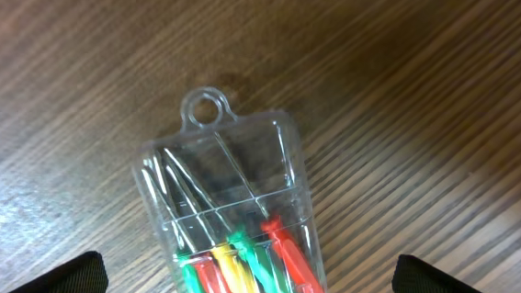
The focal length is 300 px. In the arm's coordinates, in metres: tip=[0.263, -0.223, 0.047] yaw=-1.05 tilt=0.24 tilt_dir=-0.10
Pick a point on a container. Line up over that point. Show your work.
Container: pixel (221, 176)
Where the gripper would land: (235, 202)
Offset right in the picture ≈ -0.006 m
Offset up in the picture ≈ 0.013 m
Picture right, in the arm's axes = (cos(yaw), sin(yaw)) = (cos(-1.05), sin(-1.05)) = (0.498, -0.867)
Picture up, in the arm's axes = (-sin(yaw), cos(yaw)) = (0.867, 0.498)
Move = offset right × picture right + offset up × picture up = -0.006 × (0.498, -0.867) + 0.013 × (0.867, 0.498) = (0.008, 0.012) m
Goal = tip + move = (0.263, -0.223) + (0.008, 0.012) = (0.271, -0.211) m
Distance to move = √(0.008² + 0.012²) = 0.014 m
Lined up before the move (within 0.02 m)? 0.014 < 0.02, so yes
